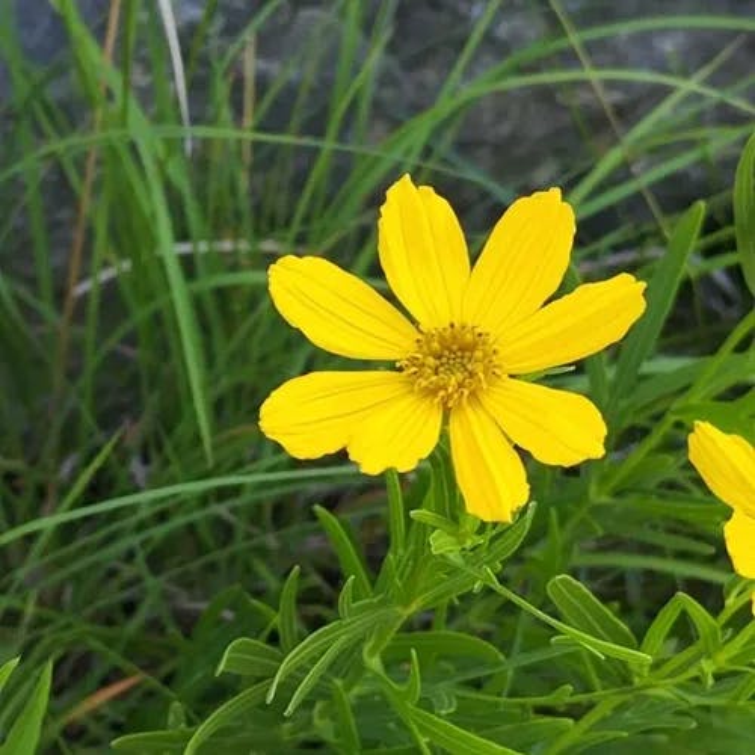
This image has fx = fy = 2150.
depth of the yellow disc florets ... 262 millimeters
object width the yellow petal with ridges located at (328, 408) ... 9 millimeters
the yellow petal with ridges located at (328, 408) longest dimension ... 18 millimeters
required jaw opening for the yellow flower located at (450, 348) ... 47 millimeters
nearer item, the yellow flower located at (450, 348) vs the green leaf located at (656, 305) ... The yellow flower
the yellow disc florets width ... 12 millimeters
the narrow green leaf located at (177, 289)-the yellow petal with ridges located at (328, 408) closer to camera ... The yellow petal with ridges
